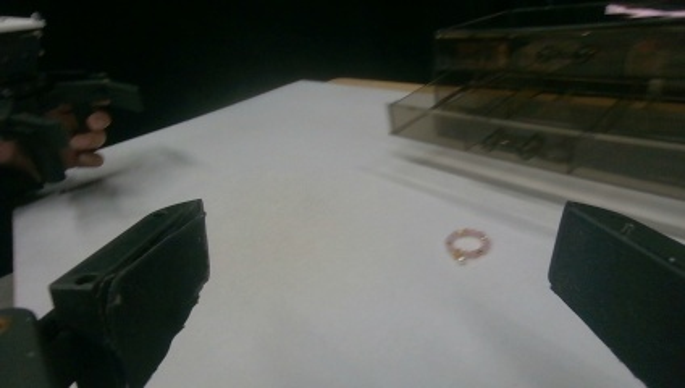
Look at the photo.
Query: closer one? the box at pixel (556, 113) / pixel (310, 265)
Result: I'd say pixel (310, 265).
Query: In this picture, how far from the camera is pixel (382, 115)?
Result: Its depth is about 0.465 metres.
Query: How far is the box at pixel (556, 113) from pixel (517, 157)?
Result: They're about 0.079 metres apart.
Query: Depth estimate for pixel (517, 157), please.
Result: Maybe 0.230 metres.
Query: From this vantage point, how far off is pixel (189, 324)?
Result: I'd say 0.204 metres.
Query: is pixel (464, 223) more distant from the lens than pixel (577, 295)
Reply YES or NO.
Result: YES.
